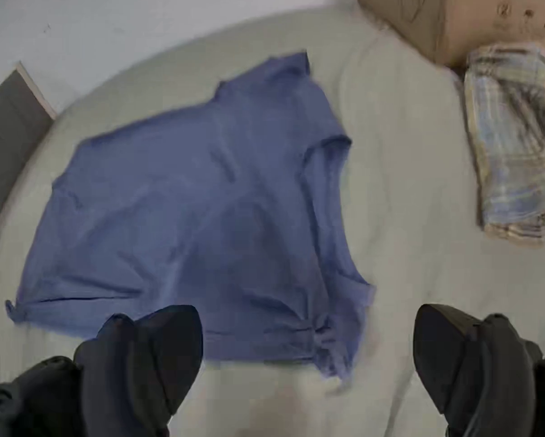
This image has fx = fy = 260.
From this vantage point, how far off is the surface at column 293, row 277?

It's 25.0 cm away.

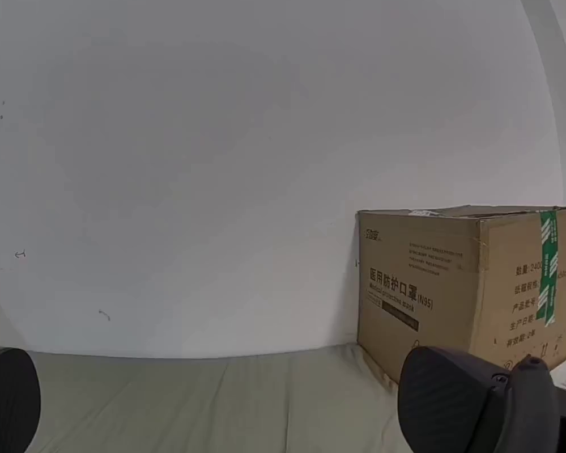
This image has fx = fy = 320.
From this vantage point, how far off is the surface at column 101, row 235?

It's 96.7 cm away.

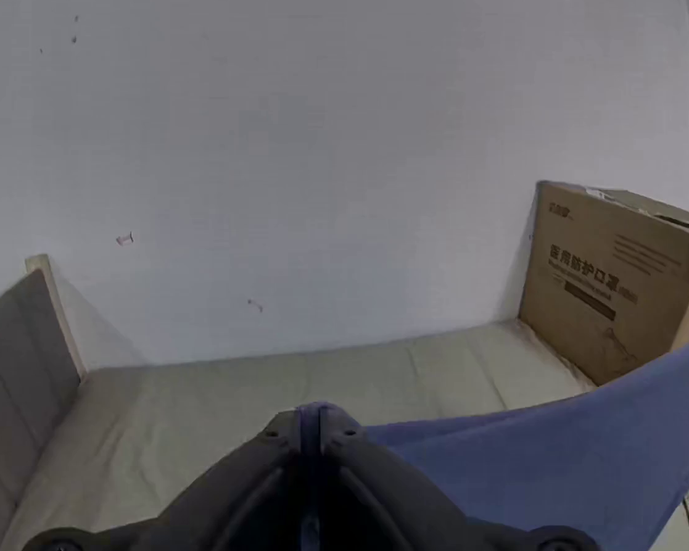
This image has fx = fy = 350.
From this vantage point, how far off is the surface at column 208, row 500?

It's 5.9 cm away.

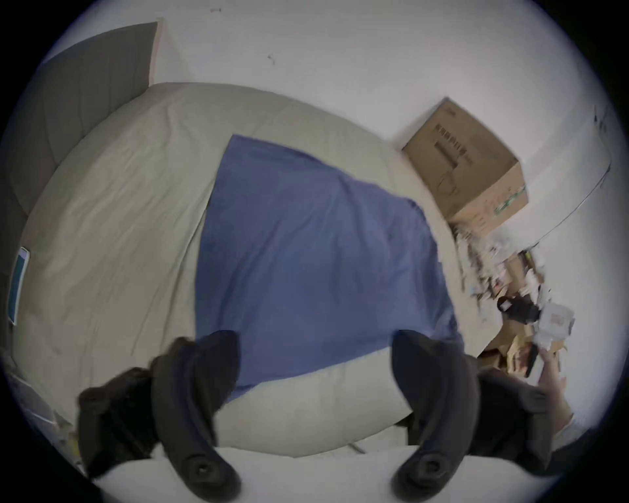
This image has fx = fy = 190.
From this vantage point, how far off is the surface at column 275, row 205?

It's 32.0 cm away.

